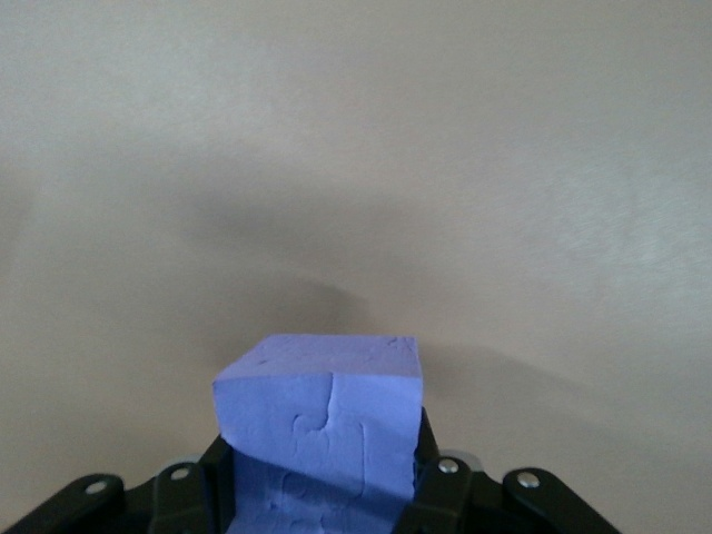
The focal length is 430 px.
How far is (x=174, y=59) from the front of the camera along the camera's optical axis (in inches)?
10.29

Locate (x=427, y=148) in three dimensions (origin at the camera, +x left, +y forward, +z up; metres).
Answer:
(-0.038, 0.236, 0.066)

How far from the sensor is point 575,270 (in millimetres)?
227

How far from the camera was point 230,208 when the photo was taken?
26.3 cm

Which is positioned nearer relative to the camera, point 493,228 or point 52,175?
point 493,228

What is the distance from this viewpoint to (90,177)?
28.2 centimetres

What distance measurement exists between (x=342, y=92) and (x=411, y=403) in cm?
18.6

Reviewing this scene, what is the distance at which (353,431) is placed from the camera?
119 millimetres

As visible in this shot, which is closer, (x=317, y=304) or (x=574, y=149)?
(x=574, y=149)

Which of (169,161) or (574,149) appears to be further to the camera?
(169,161)

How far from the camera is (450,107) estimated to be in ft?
0.759

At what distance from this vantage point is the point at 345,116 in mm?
243

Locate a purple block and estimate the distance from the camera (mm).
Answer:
[324, 417], 119 mm

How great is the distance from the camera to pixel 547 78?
0.220 metres

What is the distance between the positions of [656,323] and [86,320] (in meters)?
0.350

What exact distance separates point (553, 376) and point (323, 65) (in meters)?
0.216

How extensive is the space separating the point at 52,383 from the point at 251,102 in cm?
24.4

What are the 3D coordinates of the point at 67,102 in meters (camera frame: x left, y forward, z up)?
(0.191, 0.280, 0.109)
